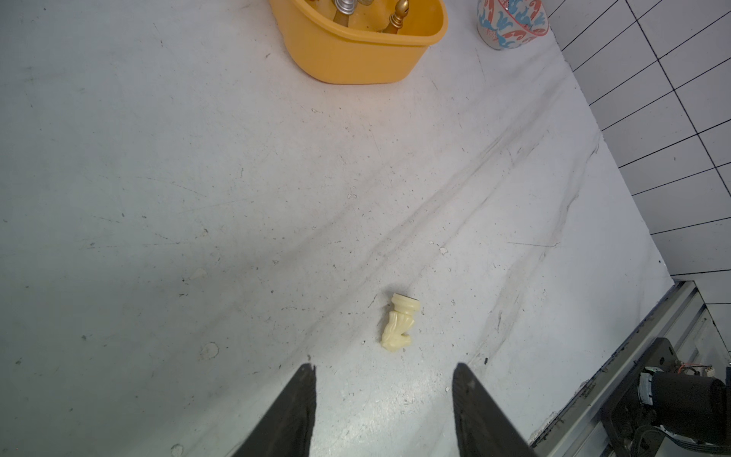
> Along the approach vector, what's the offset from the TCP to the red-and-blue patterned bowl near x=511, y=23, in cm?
36.6 centimetres.
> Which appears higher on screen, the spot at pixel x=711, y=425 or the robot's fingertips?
The robot's fingertips.
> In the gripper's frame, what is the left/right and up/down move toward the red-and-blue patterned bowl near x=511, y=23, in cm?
Right by 17.9 centimetres / up by 16.4 centimetres.
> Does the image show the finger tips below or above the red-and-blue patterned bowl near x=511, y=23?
Below.
